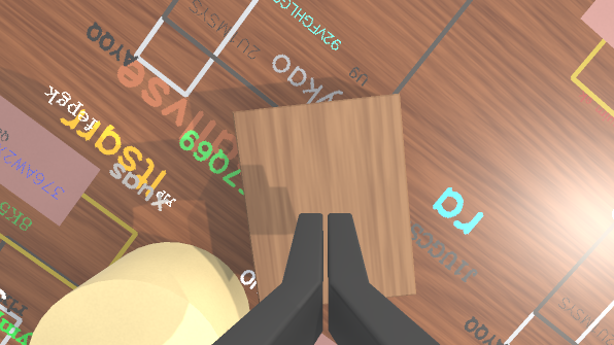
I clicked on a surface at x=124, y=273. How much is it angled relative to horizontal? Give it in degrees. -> 90°.
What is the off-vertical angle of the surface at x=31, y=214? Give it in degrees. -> 90°.
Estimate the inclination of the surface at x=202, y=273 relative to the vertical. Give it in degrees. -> 0°.
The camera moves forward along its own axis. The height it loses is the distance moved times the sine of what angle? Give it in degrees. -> 83°.
